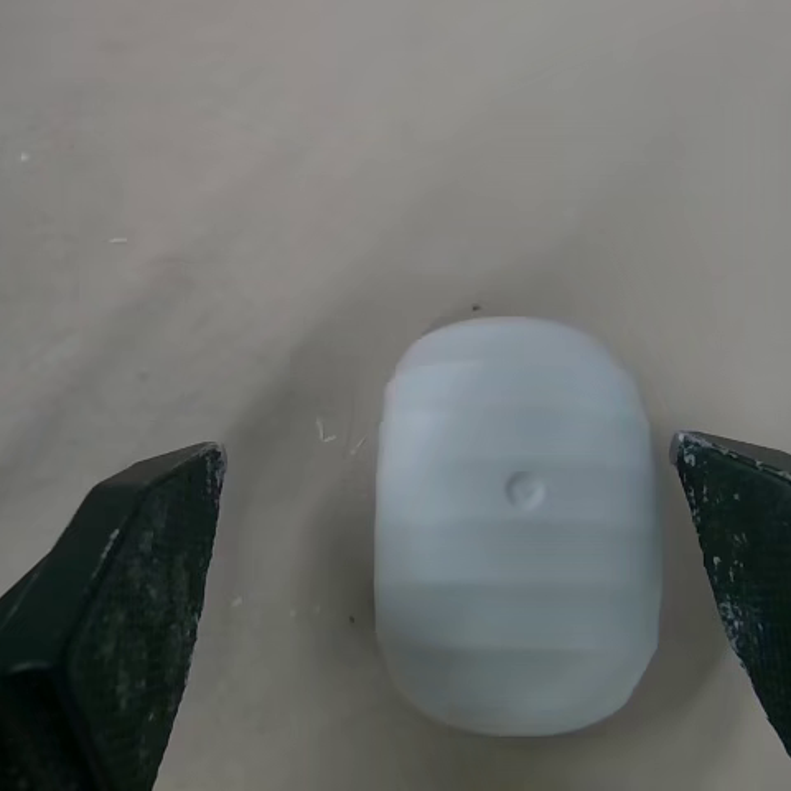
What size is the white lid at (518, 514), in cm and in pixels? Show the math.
Real size: about 5.9 cm
Opposite edges: (518, 317), (518, 735)
Apparent size = 735 - 317 = 418 px
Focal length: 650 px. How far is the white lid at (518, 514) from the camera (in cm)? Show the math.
Depth = focal length * real size / apparent size = 650 * 5.9 / 418 = 9.2 cm
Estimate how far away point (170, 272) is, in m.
0.12
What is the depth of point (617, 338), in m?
0.11
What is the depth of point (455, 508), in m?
0.09
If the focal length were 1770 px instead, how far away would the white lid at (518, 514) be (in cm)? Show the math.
Depth = focal length * real size / apparent size = 1770 * 5.9 / 418 = 25.0 cm
